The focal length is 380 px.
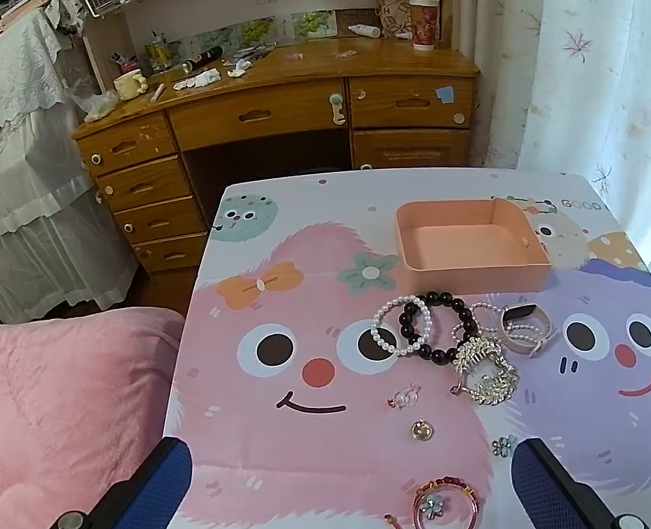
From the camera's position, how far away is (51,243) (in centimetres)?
110.9

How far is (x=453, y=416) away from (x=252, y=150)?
1.223 metres

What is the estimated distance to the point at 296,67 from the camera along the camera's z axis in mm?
943

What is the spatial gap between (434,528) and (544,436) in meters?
0.141

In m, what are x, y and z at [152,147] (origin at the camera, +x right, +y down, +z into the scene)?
(-0.509, -0.364, 1.019)

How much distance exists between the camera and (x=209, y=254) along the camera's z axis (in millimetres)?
537

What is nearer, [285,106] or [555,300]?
[555,300]

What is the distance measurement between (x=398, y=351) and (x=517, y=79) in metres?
0.667

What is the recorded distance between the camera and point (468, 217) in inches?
19.82

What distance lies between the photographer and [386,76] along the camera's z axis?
0.884 metres

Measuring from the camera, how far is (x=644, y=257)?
17.34 inches

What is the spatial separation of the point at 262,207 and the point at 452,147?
669mm

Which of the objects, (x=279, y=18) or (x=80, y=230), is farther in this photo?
(x=279, y=18)

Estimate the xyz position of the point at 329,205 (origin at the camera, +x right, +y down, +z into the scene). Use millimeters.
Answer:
(5, -90, 578)

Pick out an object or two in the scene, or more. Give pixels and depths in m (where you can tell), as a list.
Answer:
- pink blanket [8, 428]
- white band [527, 329]
- wooden desk [288, 105]: 0.949 m
- red string bracelet [443, 512]
- pearl bracelet [403, 326]
- black bead bracelet [437, 326]

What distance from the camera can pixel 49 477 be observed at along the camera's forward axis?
43.2cm

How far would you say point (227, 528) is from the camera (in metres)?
0.277

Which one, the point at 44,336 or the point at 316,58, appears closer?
the point at 44,336
